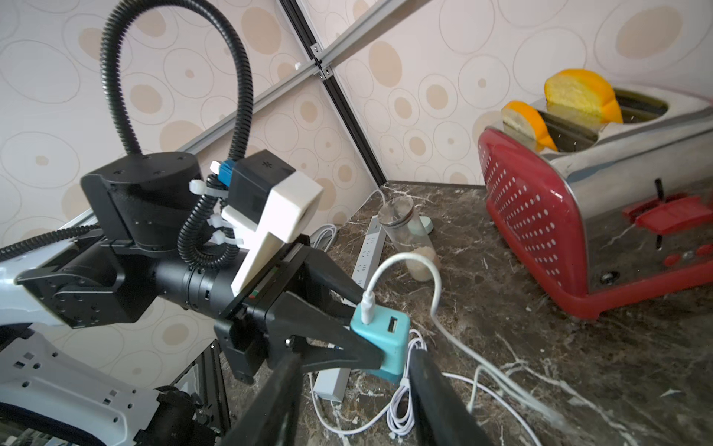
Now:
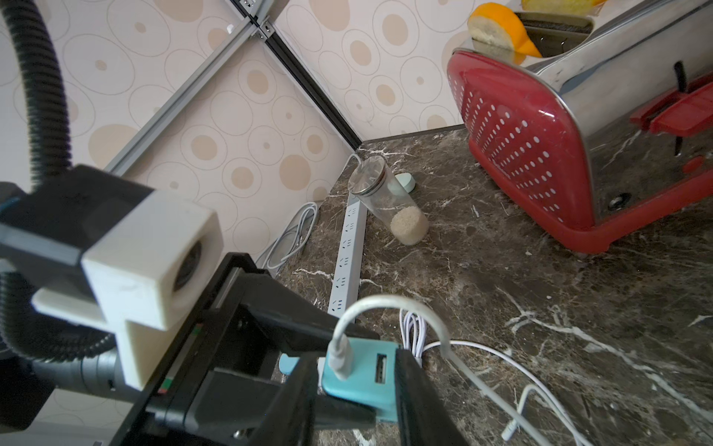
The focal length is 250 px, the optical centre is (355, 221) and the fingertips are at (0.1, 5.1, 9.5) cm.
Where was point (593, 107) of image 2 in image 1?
[592, 198]
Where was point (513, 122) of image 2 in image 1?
[528, 194]
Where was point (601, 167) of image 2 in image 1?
[600, 246]
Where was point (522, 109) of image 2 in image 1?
[537, 186]
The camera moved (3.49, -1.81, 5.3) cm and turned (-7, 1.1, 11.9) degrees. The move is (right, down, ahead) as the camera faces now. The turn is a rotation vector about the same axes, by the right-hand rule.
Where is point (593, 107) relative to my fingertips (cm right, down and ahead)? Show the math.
In image 1: (592, 198)
Lens distortion: small
With the camera's turn undone = (592, 198) rotated by (7, -1.1, -11.9) degrees = (577, 119)
Disparity in x = 577 − 593 = -16 px
Pixels from centre = 577 − 355 = 222 px
Depth = (focal length × move right − pixels from centre × move ahead) / disparity = (250 × 3.49 − 222 × 5.3) / (-16) = (872.5 − 1176.6) / (-16) = -304.1 / (-16) = 19.0 cm
Right of the camera ≈ 18.2 cm
Down from the camera ≈ -8.1 cm
From the fingertips = (right, down, depth) − fingertips = (18.2, -8.1, 19.0) − (0.1, 5.1, 9.5) = (18.1, -13.2, 9.5) cm
Between the fingers? no
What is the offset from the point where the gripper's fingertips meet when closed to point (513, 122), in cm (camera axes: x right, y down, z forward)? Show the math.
In image 1: (528, 194)
Lens distortion: small
With the camera's turn undone = (528, 194) rotated by (7, -1.1, -11.9) degrees = (513, 128)
Disparity in y = 128 − 122 = 6 px, too small to triangulate
Estimated depth ≈ 24.4 cm
Right of the camera ≈ 15.4 cm
Down from the camera ≈ -9.0 cm
From the fingertips = (right, down, depth) − fingertips = (15.4, -9.0, 24.4) − (0.1, 5.1, 9.5) = (15.3, -14.1, 14.9) cm
Between the fingers? no
